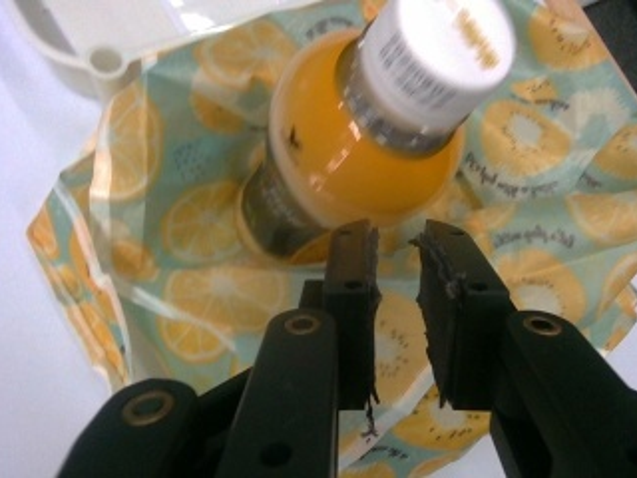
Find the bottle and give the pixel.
x=351, y=150

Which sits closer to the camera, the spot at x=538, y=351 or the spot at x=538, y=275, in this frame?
the spot at x=538, y=351

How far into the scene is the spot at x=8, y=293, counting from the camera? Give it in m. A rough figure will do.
0.20 m

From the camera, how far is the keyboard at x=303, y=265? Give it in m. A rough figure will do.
There isn't a keyboard in this view.

